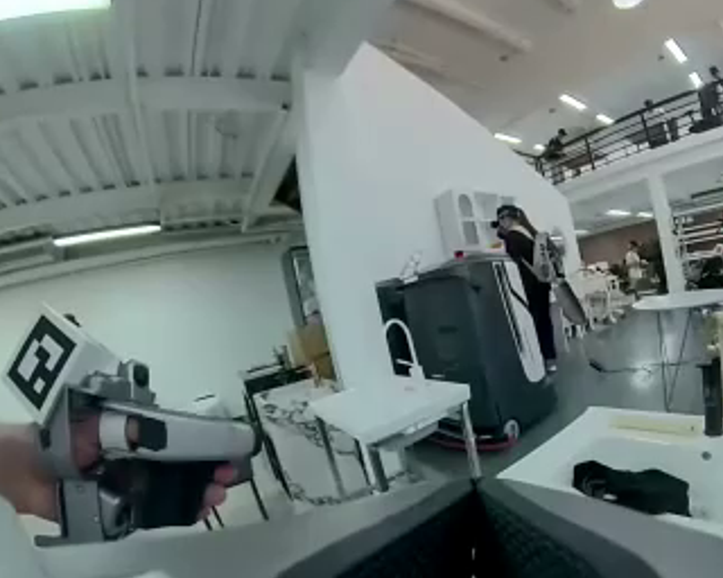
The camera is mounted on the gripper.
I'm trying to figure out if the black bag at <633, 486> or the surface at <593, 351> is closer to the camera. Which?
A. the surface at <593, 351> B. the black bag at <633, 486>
B
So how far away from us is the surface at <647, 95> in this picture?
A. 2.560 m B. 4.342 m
B
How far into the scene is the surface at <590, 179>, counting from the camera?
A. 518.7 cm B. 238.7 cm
A
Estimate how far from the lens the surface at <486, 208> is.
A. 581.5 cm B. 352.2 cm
B
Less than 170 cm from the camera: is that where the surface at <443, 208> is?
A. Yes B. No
B
